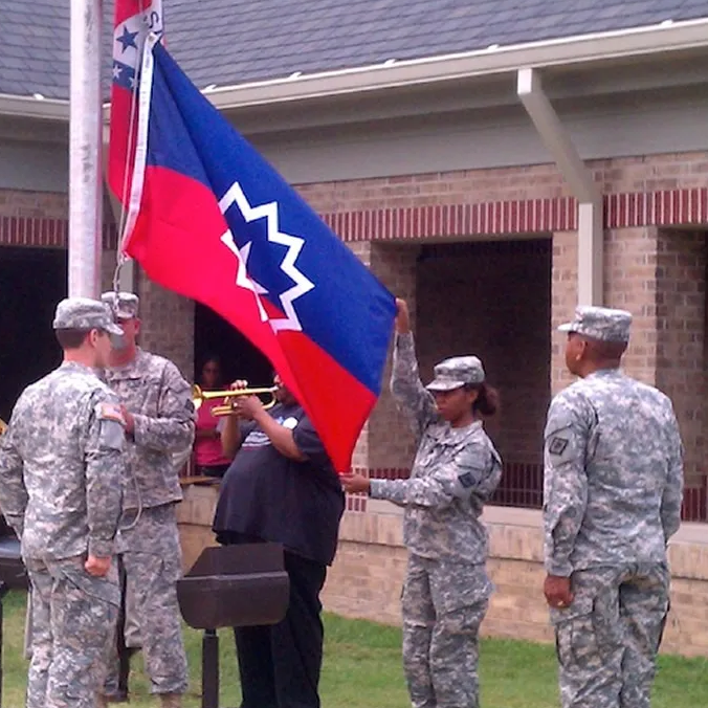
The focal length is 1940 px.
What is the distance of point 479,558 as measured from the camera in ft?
27.5

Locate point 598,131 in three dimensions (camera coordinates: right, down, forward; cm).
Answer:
(155, -141, 1229)

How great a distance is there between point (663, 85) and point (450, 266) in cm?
540

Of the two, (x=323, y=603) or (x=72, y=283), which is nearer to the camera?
(x=72, y=283)

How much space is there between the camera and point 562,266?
12.5 metres

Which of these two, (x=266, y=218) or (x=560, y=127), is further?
(x=560, y=127)

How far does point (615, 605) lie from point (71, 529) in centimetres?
206

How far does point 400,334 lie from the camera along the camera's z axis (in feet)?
28.2

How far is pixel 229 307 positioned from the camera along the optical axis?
801 centimetres

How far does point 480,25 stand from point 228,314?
5902 millimetres

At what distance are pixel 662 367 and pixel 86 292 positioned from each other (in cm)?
500

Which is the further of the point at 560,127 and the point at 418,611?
the point at 560,127

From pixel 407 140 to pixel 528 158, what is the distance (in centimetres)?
105

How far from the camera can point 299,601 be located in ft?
31.2

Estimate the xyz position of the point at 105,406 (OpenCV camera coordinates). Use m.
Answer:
(-0.94, 0.20, 7.37)

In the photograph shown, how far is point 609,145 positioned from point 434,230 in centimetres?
152

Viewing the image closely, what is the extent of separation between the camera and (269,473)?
9.61m

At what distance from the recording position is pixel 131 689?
34.7 feet

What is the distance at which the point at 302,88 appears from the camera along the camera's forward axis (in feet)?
43.8

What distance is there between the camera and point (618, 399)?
23.9ft

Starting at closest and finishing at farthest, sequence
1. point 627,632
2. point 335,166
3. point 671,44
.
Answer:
point 627,632 → point 671,44 → point 335,166

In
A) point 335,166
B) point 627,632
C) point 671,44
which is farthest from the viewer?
point 335,166

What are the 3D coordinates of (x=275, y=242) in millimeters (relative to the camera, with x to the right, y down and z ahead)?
(-329, -471, 8198)
